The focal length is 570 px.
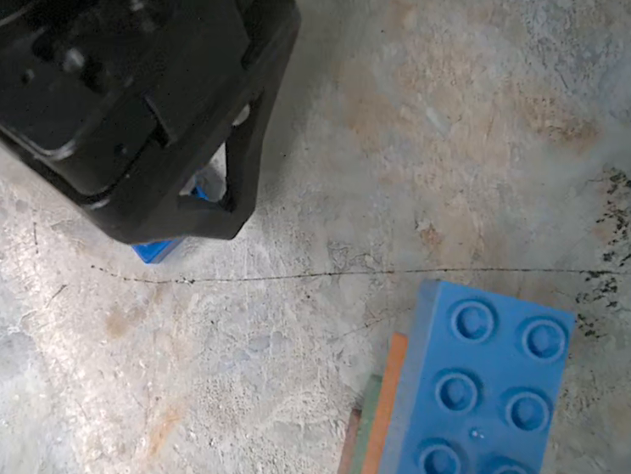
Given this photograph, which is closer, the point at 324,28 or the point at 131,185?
the point at 131,185

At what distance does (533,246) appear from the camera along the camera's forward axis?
0.232 metres

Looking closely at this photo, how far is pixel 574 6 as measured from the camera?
0.238 m

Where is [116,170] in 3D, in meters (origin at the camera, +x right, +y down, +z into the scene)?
(-0.040, -0.013, 0.111)

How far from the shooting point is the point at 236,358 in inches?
8.60

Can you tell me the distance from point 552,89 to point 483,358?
0.413ft

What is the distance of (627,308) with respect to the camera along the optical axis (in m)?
0.234

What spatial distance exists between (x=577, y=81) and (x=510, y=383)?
0.132 m

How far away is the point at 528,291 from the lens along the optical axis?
23.1 centimetres

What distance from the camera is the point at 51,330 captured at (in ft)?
0.693

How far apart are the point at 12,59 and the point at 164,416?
5.77 inches

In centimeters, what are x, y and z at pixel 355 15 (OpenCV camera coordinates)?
(1.3, -7.9, 23.0)

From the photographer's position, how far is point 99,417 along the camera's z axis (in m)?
0.212

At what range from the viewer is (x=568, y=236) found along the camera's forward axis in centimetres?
23.3

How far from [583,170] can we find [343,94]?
0.089m

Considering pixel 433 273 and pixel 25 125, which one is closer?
pixel 25 125

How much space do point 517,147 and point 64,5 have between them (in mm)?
175

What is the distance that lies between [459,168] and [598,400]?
92mm

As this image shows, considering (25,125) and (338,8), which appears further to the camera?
(338,8)

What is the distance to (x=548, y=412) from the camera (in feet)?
0.476

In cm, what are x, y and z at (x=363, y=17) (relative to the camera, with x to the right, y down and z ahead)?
(1.6, -7.8, 23.0)
